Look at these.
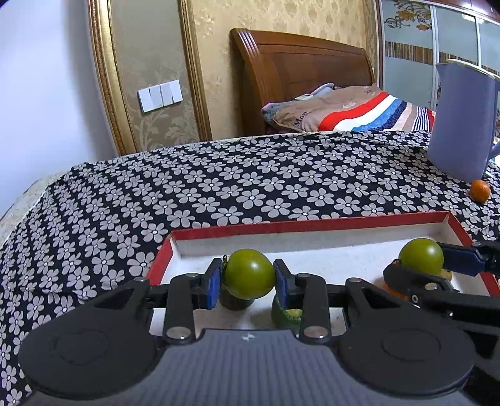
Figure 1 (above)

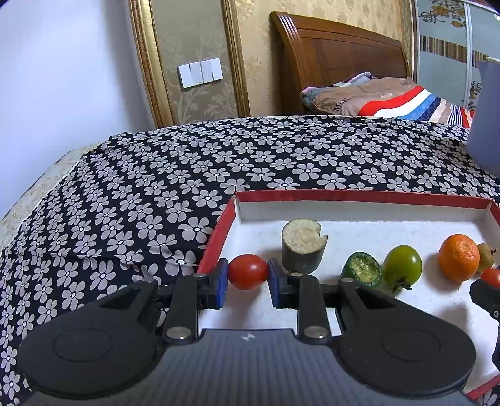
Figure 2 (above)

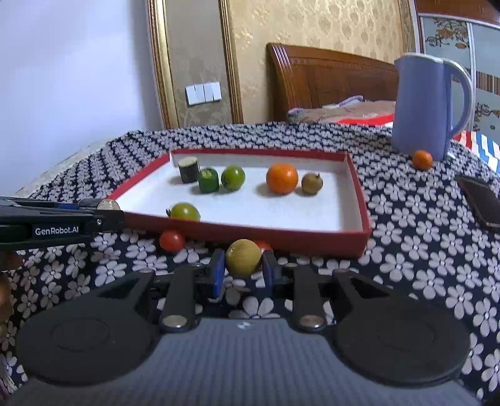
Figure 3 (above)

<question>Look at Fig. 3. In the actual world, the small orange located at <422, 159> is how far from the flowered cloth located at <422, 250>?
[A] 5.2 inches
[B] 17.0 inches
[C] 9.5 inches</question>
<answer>[C] 9.5 inches</answer>
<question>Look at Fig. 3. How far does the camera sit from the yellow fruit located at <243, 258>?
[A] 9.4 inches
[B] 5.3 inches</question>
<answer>[B] 5.3 inches</answer>
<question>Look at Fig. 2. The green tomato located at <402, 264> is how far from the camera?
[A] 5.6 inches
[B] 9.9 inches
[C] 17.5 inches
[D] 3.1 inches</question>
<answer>[A] 5.6 inches</answer>
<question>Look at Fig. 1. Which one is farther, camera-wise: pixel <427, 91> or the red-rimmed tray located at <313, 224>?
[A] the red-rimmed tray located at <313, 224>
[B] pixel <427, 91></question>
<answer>[B] pixel <427, 91></answer>
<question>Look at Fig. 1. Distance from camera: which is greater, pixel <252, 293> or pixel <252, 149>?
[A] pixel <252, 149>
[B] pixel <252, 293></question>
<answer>[A] pixel <252, 149></answer>
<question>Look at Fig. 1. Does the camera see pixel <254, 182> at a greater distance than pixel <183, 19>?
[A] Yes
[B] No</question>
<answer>[B] No</answer>
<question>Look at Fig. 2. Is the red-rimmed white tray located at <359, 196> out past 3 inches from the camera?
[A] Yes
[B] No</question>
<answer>[A] Yes</answer>
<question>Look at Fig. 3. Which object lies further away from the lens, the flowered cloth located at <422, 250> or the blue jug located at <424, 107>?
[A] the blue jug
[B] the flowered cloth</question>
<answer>[A] the blue jug</answer>
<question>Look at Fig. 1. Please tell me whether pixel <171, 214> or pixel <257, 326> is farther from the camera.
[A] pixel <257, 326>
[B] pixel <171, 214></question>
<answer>[B] pixel <171, 214></answer>
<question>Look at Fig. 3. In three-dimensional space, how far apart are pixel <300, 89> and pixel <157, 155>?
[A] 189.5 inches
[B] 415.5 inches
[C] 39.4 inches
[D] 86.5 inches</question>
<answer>[C] 39.4 inches</answer>
